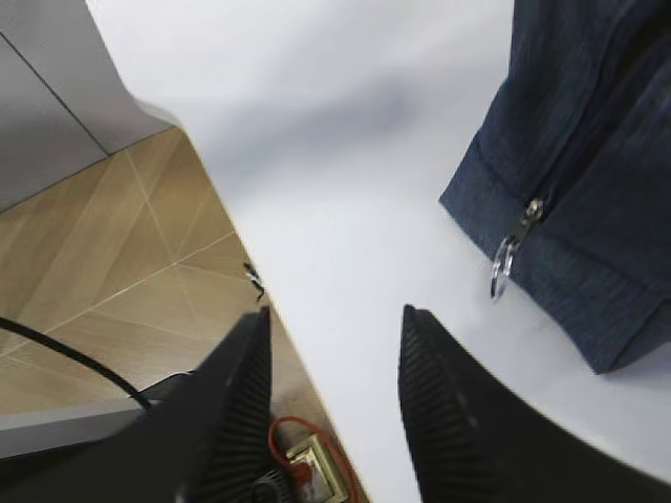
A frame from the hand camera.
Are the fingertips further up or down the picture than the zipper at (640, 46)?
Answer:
down
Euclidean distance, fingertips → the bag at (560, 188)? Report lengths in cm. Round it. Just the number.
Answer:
11
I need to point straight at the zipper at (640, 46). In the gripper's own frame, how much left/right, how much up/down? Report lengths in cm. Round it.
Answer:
right by 8, up by 6
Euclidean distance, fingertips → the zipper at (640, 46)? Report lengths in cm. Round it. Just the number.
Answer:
11
